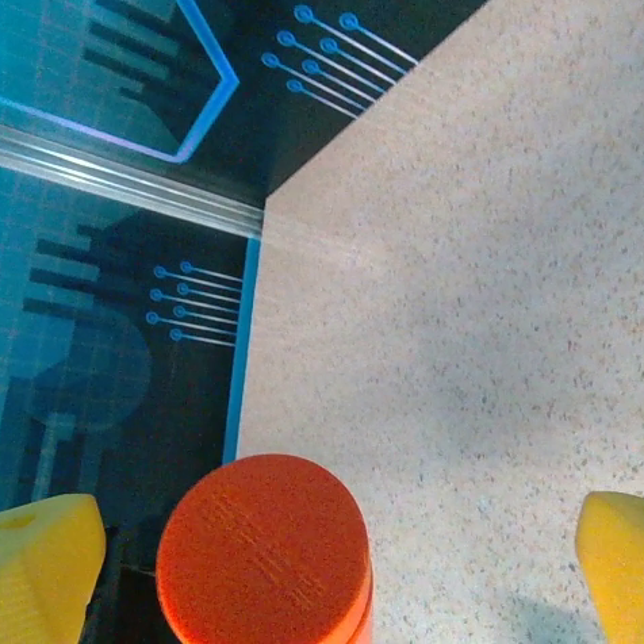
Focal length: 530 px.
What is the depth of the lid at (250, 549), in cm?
12.2
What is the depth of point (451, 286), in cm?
43.0
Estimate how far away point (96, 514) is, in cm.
9.3
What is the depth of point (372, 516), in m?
0.457
